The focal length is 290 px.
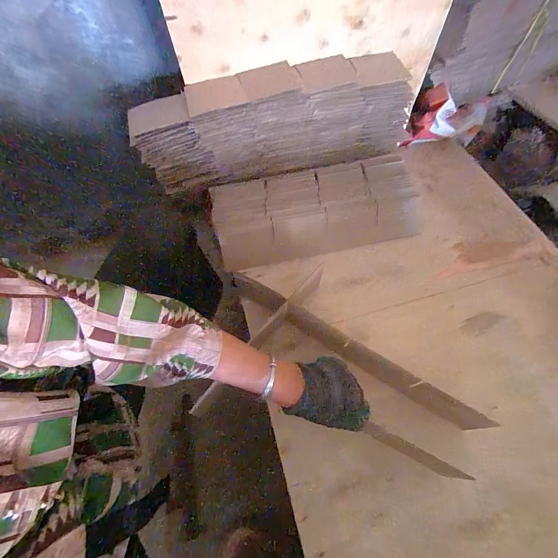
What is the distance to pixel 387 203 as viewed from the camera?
726 mm

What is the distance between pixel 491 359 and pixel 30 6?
1.094 m

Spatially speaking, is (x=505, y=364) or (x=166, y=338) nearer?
(x=166, y=338)

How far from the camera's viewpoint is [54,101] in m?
0.602

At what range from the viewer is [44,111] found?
1.957 feet

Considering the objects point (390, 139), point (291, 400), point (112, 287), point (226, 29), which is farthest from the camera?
point (390, 139)

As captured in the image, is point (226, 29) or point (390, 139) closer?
point (226, 29)

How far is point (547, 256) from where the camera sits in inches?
29.06

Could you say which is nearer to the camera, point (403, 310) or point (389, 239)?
point (403, 310)

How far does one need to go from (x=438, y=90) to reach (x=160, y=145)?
76.5cm

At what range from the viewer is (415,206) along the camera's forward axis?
0.727 metres

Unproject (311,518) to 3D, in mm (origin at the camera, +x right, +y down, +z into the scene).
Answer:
(51, 385, 460)

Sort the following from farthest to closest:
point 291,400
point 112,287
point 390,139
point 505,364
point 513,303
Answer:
point 390,139 > point 513,303 > point 505,364 > point 291,400 > point 112,287

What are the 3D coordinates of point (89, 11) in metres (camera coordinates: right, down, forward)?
(-0.342, -0.483, 0.517)

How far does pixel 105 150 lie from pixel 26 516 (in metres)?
0.684

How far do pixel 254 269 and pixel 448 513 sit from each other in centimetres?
57.9

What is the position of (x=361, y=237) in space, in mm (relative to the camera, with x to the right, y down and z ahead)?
(213, -106, 735)

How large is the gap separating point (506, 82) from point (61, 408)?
52.83 inches

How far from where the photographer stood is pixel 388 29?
23.94 inches

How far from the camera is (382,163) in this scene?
771 mm

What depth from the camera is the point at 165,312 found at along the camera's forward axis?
35.0cm

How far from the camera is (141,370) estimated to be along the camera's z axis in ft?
1.057

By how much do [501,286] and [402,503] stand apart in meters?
0.539
